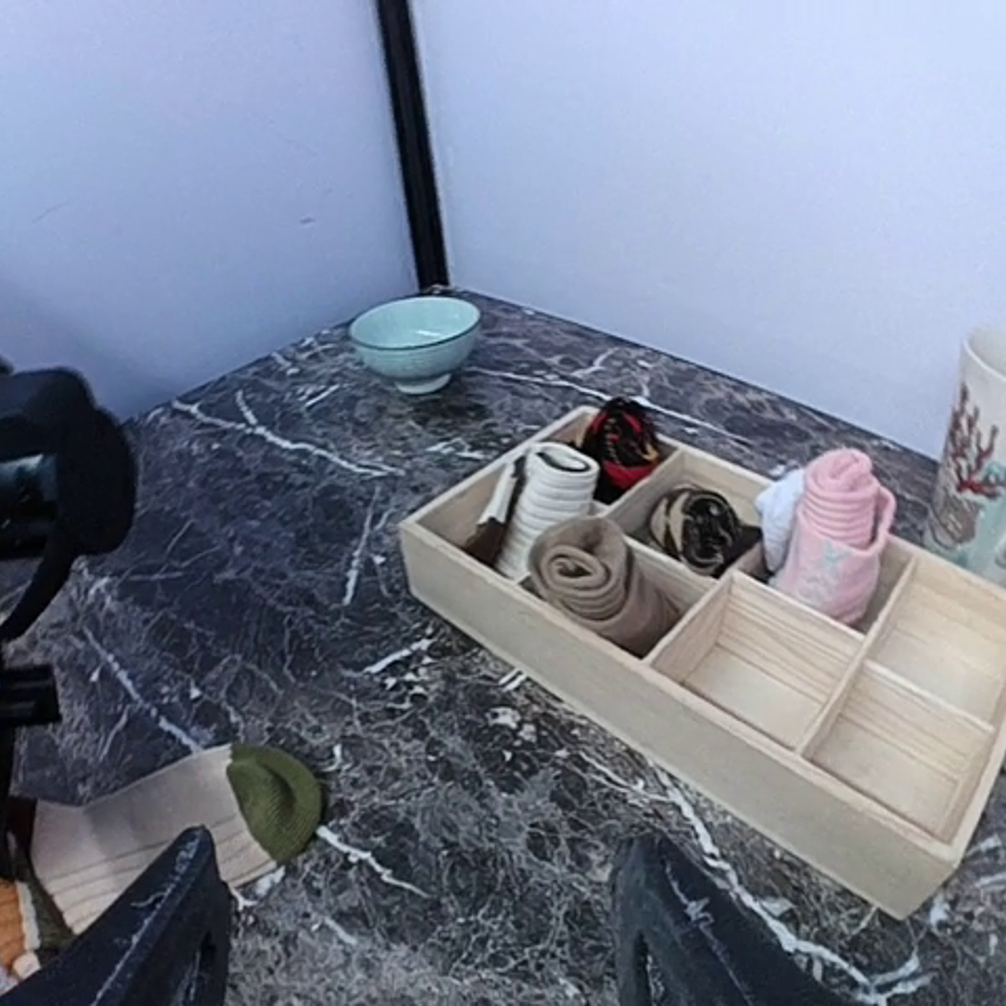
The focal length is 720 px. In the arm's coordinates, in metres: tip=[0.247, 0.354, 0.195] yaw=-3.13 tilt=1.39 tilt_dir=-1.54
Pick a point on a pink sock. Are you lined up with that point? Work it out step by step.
Pink sock: pixel (847, 508)
Where the gripper would land if it went straight down: below the picture
Gap right in the picture ≈ 0.169 m
Gap up in the picture ≈ 0.171 m
Picture right, in the arm's axes = (cos(yaw), sin(yaw)) = (cos(-3.13), sin(-3.13)) = (-1.000, -0.012)
Picture up, in the arm's axes = (-sin(yaw), cos(yaw)) = (0.012, -1.000)
Move = gap right × picture right + gap up × picture up = 0.169 × (-1.000, -0.012) + 0.171 × (0.012, -1.000) = (-0.167, -0.173) m
Goal = tip + move = (0.247, 0.354) + (-0.167, -0.173) = (0.080, 0.181) m
Distance to move = √((-0.167)² + (-0.173)²) = 0.240 m
Lined up (within 0.02 m)? 0.240 ≥ 0.02, so no
